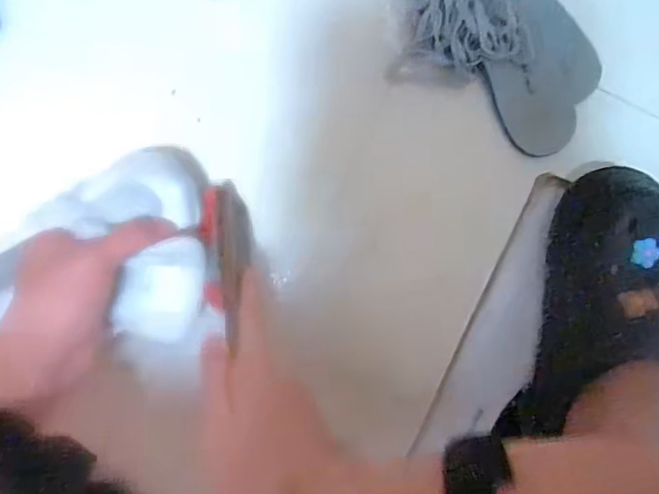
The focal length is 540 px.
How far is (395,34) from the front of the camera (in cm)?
40.6

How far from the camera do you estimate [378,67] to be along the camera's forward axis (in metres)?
0.417

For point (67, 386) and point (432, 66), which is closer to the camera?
point (67, 386)

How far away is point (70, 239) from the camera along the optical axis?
344mm

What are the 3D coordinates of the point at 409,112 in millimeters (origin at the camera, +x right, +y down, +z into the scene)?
(63, -106, 424)

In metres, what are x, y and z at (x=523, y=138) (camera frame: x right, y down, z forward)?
(0.153, -0.085, 0.423)

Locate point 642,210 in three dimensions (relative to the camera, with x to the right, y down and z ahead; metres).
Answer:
(0.225, -0.027, 0.388)

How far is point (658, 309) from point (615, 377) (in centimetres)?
5.8

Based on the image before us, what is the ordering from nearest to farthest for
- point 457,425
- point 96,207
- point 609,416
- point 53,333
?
point 53,333
point 96,207
point 609,416
point 457,425

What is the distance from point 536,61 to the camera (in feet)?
1.342

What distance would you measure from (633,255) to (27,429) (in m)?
0.401

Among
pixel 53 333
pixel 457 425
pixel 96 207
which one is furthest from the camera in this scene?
pixel 457 425

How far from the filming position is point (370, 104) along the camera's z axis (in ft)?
1.398

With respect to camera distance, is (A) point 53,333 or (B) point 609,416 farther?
(B) point 609,416

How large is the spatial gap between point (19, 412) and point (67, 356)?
37 mm

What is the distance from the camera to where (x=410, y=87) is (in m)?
0.420

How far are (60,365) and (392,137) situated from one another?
0.283 m

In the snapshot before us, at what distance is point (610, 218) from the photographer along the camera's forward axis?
0.405 metres

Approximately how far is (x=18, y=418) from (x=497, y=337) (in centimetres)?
34.1

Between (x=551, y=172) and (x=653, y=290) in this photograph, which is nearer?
(x=653, y=290)

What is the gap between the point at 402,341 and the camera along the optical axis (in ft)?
1.484

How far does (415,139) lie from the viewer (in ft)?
1.408

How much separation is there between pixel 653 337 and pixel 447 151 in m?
0.199
